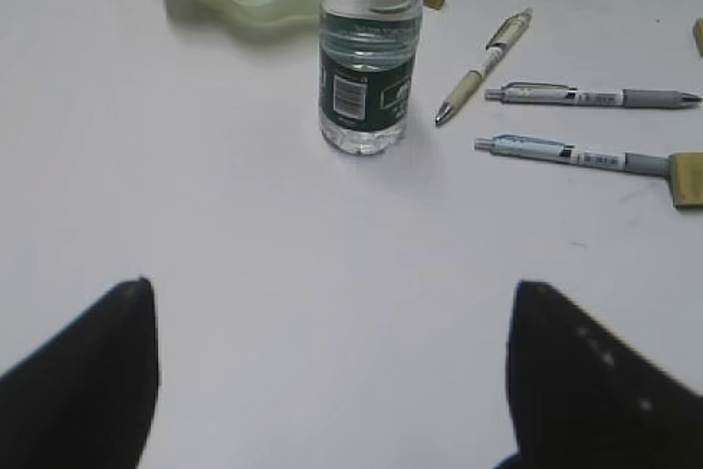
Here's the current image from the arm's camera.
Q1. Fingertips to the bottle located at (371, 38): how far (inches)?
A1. 11.2 inches

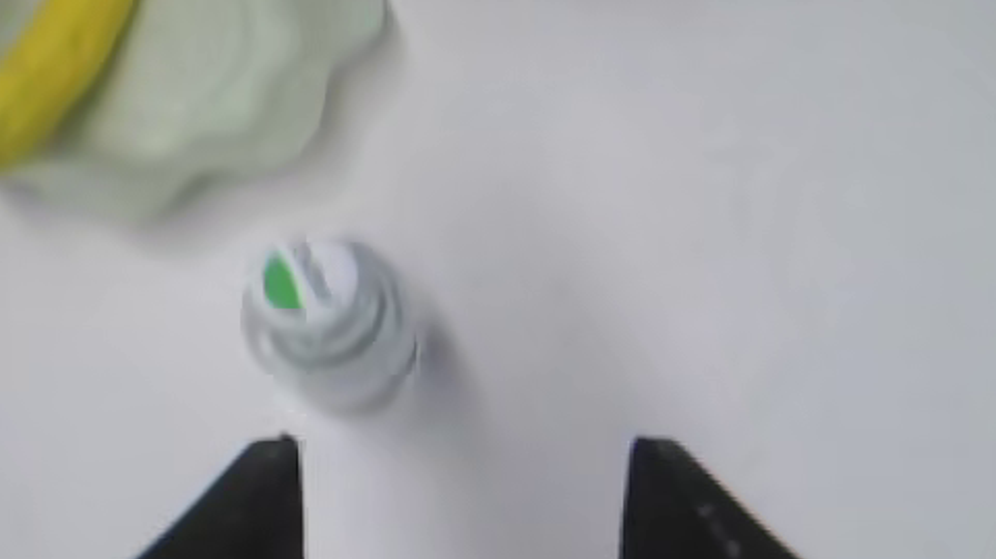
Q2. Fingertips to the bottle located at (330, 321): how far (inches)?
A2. 6.6 inches

